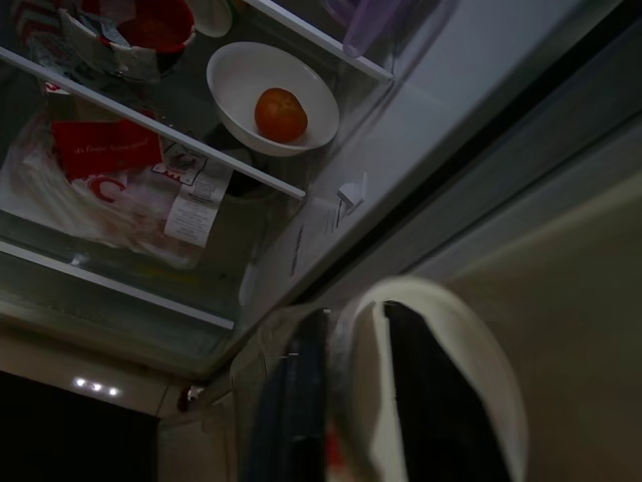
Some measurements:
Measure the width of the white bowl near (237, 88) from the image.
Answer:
Looks like 16.1 cm.
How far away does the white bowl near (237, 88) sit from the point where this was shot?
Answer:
That's 49.8 cm.
